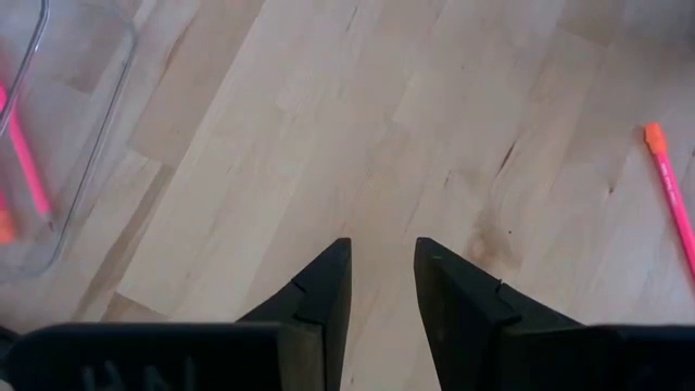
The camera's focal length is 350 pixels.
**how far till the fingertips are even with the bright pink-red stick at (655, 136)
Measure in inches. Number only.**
7.5

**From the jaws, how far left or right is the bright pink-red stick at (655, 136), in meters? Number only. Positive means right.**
0.239

